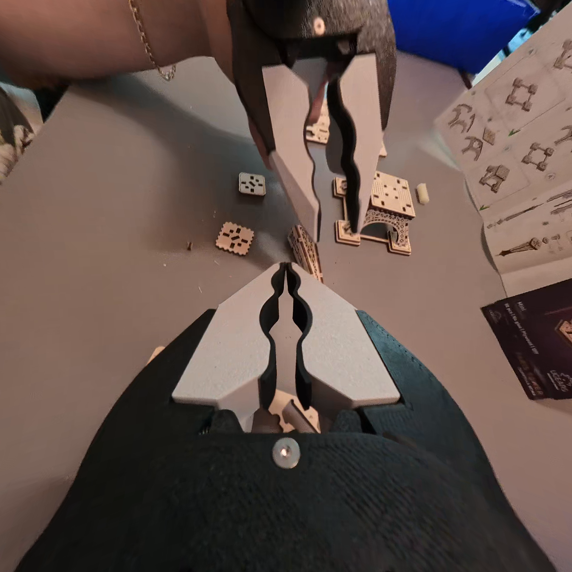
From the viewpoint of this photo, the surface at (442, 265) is 10 in away.
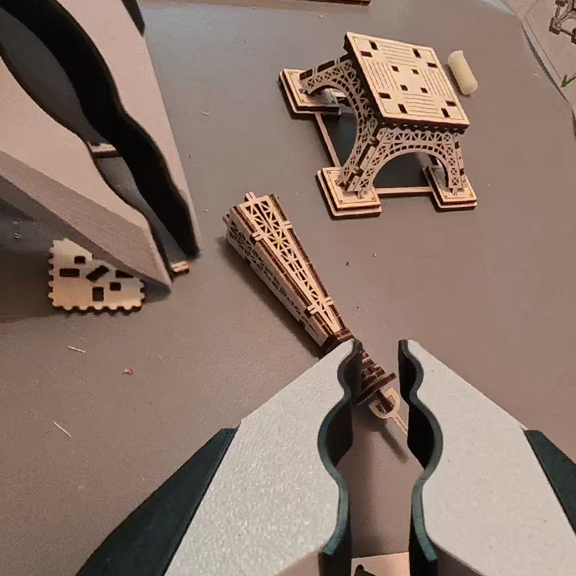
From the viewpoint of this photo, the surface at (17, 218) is 7 in away.
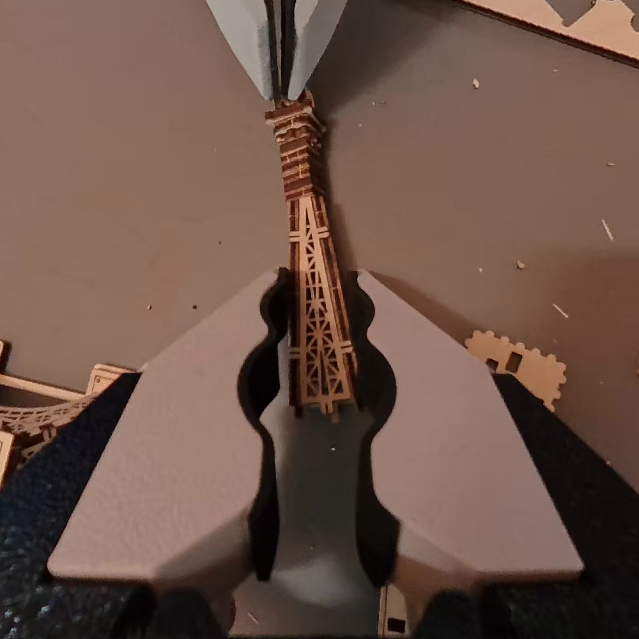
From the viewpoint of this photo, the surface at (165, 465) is 3 in away.
